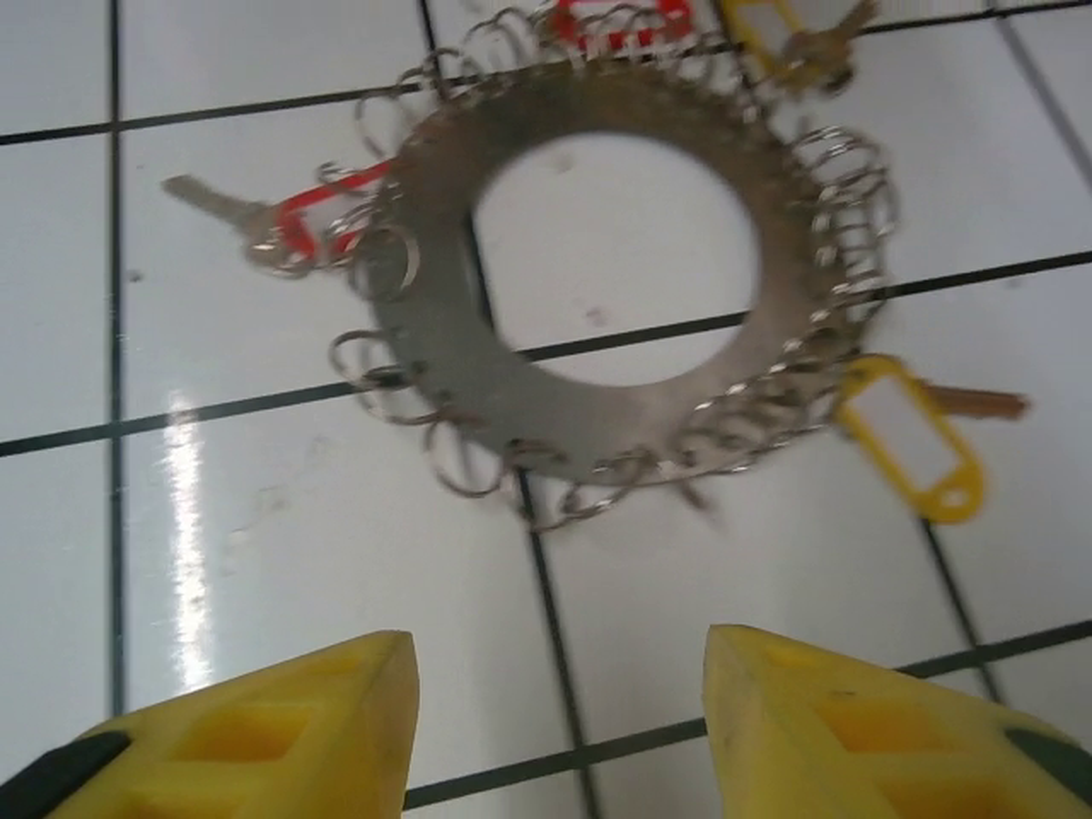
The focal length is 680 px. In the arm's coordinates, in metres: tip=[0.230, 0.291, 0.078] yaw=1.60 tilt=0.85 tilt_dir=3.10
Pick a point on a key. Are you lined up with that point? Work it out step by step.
Key: at (816, 58)
Where the gripper would land if lowered straight down: (537, 676)
Gap right in the picture ~ 0.096 m
Gap up in the picture ~ 0.192 m
Picture right, in the arm's axes = (cos(yaw), sin(yaw)) = (cos(1.60), sin(1.60)) = (-0.029, 1.000)
Picture up, in the arm's axes = (-sin(yaw), cos(yaw)) = (-1.000, -0.029)
Move = gap right * picture right + gap up * picture up = 0.096 * (-0.029, 1.000) + 0.192 * (-1.000, -0.029) = (-0.195, 0.090) m
New position = tip + move = (0.230, 0.291) + (-0.195, 0.090) = (0.035, 0.381) m
Length of the move = sqrt((-0.195)**2 + 0.090**2) = 0.215 m
Lined up (within 0.02 m)? 0.215 >= 0.02, so no
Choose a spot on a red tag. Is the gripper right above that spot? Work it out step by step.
Red tag: at (304, 214)
Where the gripper would land if lowered straight down: (537, 676)
Gap right in the picture ~ -0.066 m
Gap up in the picture ~ 0.127 m
Picture right, in the arm's axes = (cos(yaw), sin(yaw)) = (cos(1.60), sin(1.60)) = (-0.029, 1.000)
Picture up, in the arm's axes = (-sin(yaw), cos(yaw)) = (-1.000, -0.029)
Move = gap right * picture right + gap up * picture up = -0.066 * (-0.029, 1.000) + 0.127 * (-1.000, -0.029) = (-0.125, -0.070) m
New position = tip + move = (0.230, 0.291) + (-0.125, -0.070) = (0.105, 0.221) m
Length of the move = sqrt((-0.125)**2 + (-0.070)**2) = 0.143 m
Lined up (within 0.02 m)? 0.143 >= 0.02, so no
